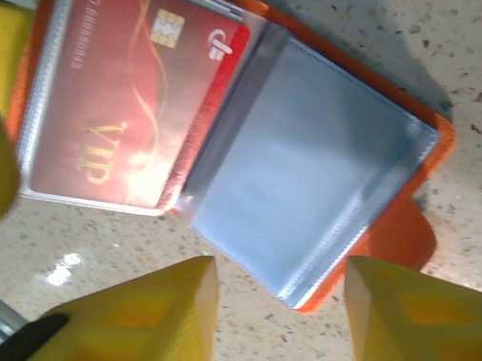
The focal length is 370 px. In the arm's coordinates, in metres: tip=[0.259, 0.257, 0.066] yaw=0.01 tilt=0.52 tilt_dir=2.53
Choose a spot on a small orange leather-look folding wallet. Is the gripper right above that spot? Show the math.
Small orange leather-look folding wallet: at (170, 91)
Spot straight below the gripper: (336, 210)
Offset right in the image ≈ -0.054 m
Offset up in the image ≈ 0.045 m
Image right, in the arm's axes = (cos(yaw), sin(yaw)) = (cos(0.01), sin(0.01)) = (1.000, 0.010)
Image up, in the arm's axes = (-sin(yaw), cos(yaw)) = (-0.010, 1.000)
Move = offset right × image right + offset up × image up = -0.054 × (1.000, 0.010) + 0.045 × (-0.010, 1.000) = (-0.054, 0.044) m
Target = tip + move = (0.259, 0.257) + (-0.054, 0.044) = (0.205, 0.301) m
Distance to move = √((-0.054)² + 0.044²) = 0.070 m
Lined up (within 0.02 m)? 0.070 ≥ 0.02, so no
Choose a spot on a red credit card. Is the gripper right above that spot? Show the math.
Red credit card: at (148, 58)
Spot straight below the gripper: (336, 210)
Offset right in the image ≈ -0.054 m
Offset up in the image ≈ 0.056 m
Image right, in the arm's axes = (cos(yaw), sin(yaw)) = (cos(0.01), sin(0.01)) = (1.000, 0.010)
Image up, in the arm's axes = (-sin(yaw), cos(yaw)) = (-0.010, 1.000)
Move = offset right × image right + offset up × image up = -0.054 × (1.000, 0.010) + 0.056 × (-0.010, 1.000) = (-0.055, 0.055) m
Target = tip + move = (0.259, 0.257) + (-0.055, 0.055) = (0.204, 0.312) m
Distance to move = √((-0.055)² + 0.055²) = 0.078 m
Lined up (within 0.02 m)? 0.078 ≥ 0.02, so no
